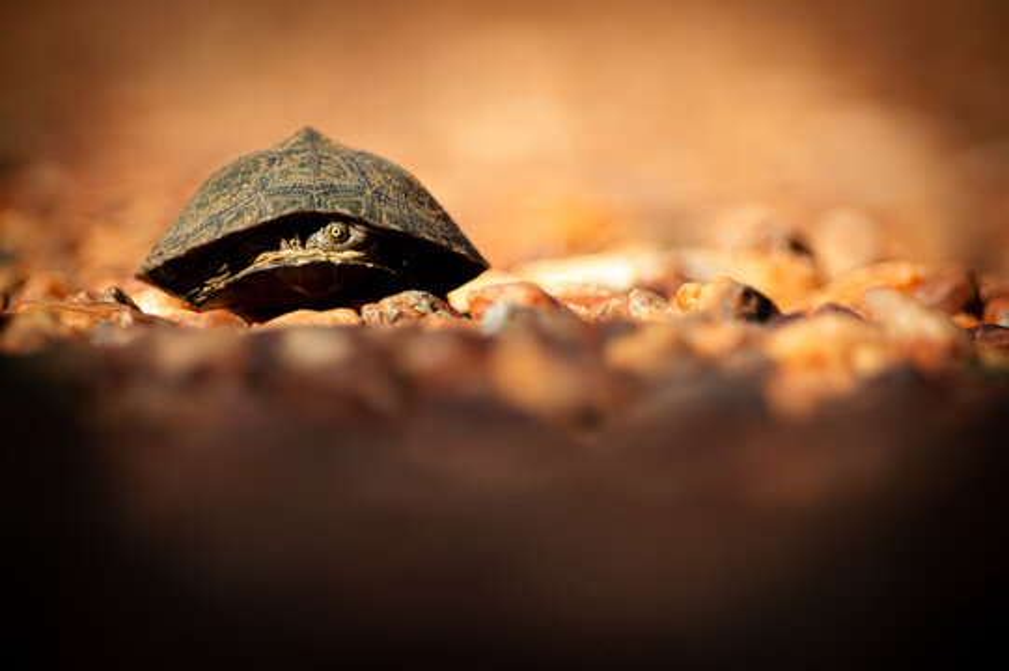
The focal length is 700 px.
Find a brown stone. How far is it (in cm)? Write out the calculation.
Location: (183, 310)
Endpoints: (133, 297), (245, 325)
Apparent size = √((245 − 133)² + (325 − 297)²) = 115 px
True size ≈ 4.0 cm
Distance from the camera = focal length × true size / apparent size = 700 × 4.0 / 115 = 24.3 cm
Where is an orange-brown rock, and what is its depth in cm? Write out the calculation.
Location: (866, 282)
Endpoints: (806, 302), (922, 267)
Apparent size = √((922 − 806)² + (302 − 267)²) = 121 px
True size ≈ 4.3 cm
Distance from the camera = focal length × true size / apparent size = 700 × 4.3 / 121 = 24.9 cm
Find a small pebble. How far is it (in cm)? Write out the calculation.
Location: (513, 297)
Endpoints: (470, 297), (556, 299)
Apparent size = √((556 − 470)² + (299 − 297)²) = 86 px
True size ≈ 2.2 cm
Distance from the camera = focal length × true size / apparent size = 700 × 2.2 / 86 = 17.9 cm
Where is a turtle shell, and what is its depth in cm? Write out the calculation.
Location: (301, 198)
Endpoints: (155, 243), (446, 213)
Apparent size = √((446 − 155)² + (243 − 213)²) = 293 px
True size ≈ 8.8 cm
Distance from the camera = focal length × true size / apparent size = 700 × 8.8 / 293 = 21.0 cm
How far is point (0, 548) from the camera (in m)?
0.09
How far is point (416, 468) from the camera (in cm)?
9.8
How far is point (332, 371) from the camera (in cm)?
11.0
